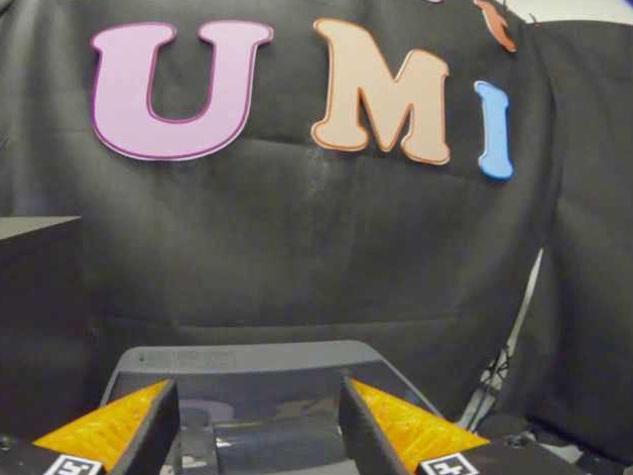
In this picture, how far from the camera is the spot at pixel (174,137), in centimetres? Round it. It's 40 cm away.
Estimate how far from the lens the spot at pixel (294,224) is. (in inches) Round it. That's 19 in.
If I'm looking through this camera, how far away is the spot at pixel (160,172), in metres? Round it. Around 0.41 m.
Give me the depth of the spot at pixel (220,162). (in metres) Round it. Around 0.43 m.
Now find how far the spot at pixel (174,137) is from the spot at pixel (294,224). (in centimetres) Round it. My estimate is 22 cm.
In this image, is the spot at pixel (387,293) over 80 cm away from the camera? No
